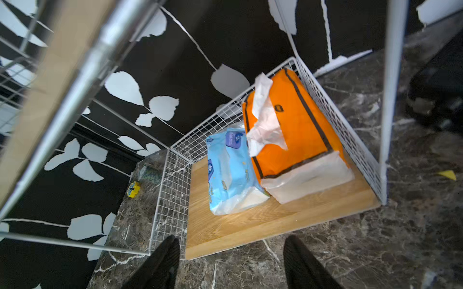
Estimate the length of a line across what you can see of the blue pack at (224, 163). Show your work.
Physical size ≈ 13.9 cm
Edges: (213, 134), (242, 210)
Size in pixels = sqrt((242 - 213)^2 + (210 - 134)^2) = 81 px
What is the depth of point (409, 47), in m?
0.230
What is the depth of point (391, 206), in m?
0.170
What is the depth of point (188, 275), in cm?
27.9
